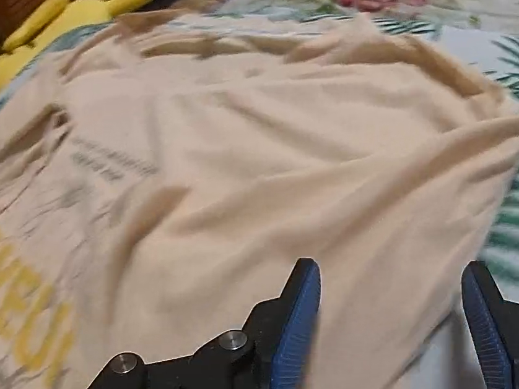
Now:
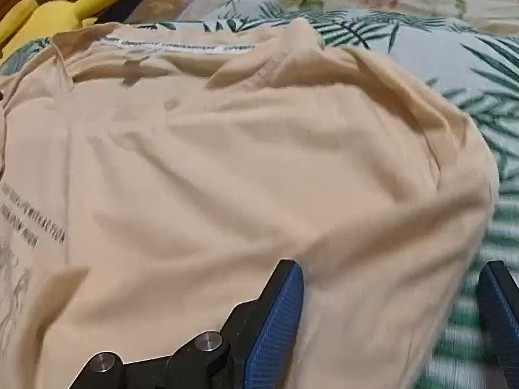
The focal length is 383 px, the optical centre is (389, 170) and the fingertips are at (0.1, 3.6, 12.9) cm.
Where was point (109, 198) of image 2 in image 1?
[202, 140]
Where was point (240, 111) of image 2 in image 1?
[318, 78]
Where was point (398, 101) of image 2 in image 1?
[448, 76]
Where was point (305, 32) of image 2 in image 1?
[368, 24]
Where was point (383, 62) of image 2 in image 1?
[436, 47]
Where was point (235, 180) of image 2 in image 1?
[323, 124]
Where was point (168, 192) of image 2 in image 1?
[262, 134]
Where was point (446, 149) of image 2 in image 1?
[486, 107]
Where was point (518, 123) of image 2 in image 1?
out of view
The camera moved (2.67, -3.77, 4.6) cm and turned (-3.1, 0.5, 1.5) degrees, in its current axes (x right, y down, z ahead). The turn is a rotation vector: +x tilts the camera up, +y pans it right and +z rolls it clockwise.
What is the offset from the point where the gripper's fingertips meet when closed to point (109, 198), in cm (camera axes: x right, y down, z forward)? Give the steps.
In image 1: (202, 140)
Lens distortion: too large to triangulate
Estimated depth ≈ 14.5 cm
Right of the camera ≈ -13.2 cm
Down from the camera ≈ 1.4 cm
Offset = (right, down, depth) - fingertips = (-13.2, 1.4, 14.5) - (0.1, 3.6, 12.9) = (-13.3, -2.2, 1.6) cm
Is that point where the fingertips would close? no
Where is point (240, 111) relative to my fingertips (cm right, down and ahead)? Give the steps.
In image 1: (318, 78)
Lens distortion: too large to triangulate
Estimated depth ≈ 17.6 cm
Right of the camera ≈ -7.3 cm
Down from the camera ≈ -2.9 cm
Offset = (right, down, depth) - fingertips = (-7.3, -2.9, 17.6) - (0.1, 3.6, 12.9) = (-7.4, -6.5, 4.7) cm
Is that point where the fingertips would close? no
